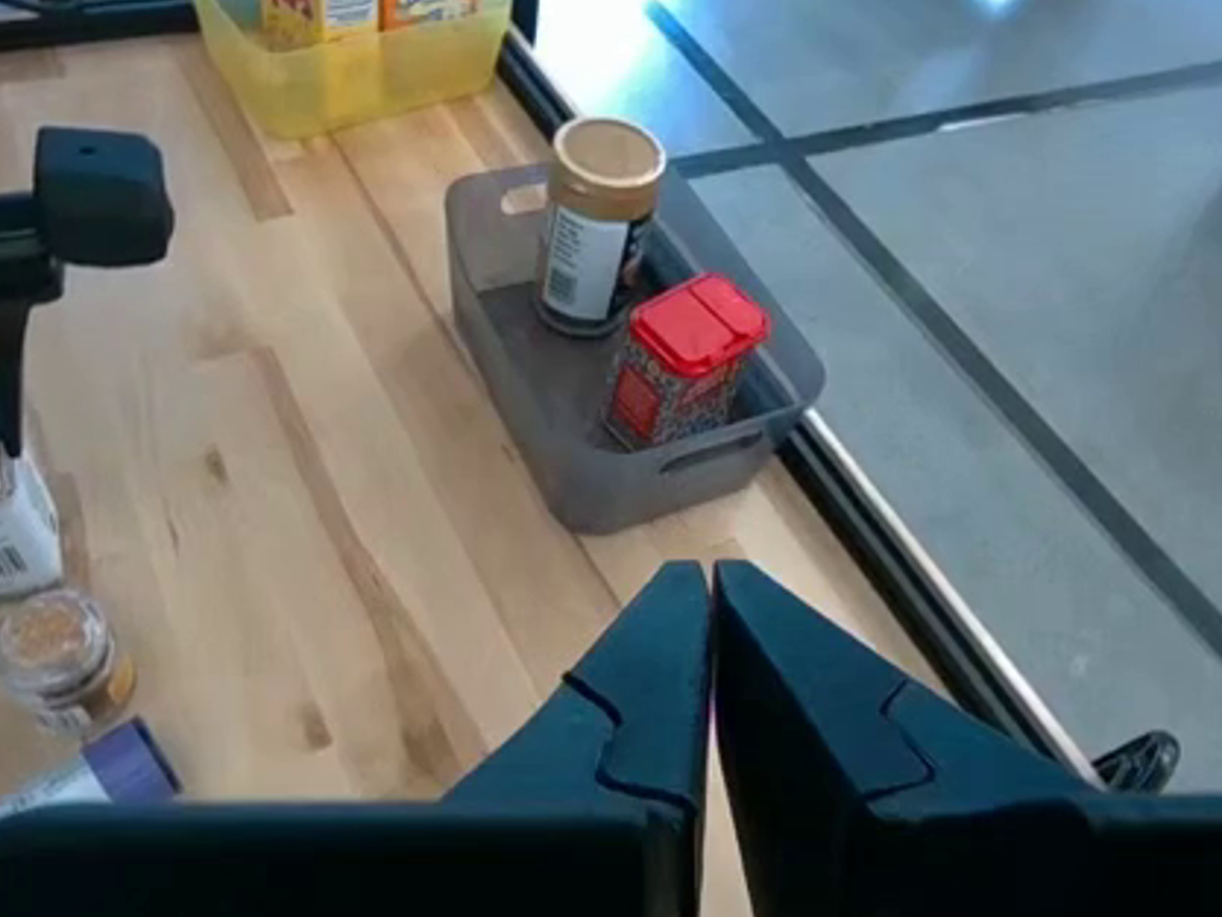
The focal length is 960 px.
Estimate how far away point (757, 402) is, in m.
0.494
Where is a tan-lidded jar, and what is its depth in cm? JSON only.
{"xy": [613, 159], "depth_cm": 48.4}
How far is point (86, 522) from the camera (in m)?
0.436
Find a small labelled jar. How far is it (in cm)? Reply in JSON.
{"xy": [60, 660], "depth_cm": 34.4}
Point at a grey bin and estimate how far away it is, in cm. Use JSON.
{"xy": [613, 487], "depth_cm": 44.8}
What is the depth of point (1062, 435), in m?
1.859
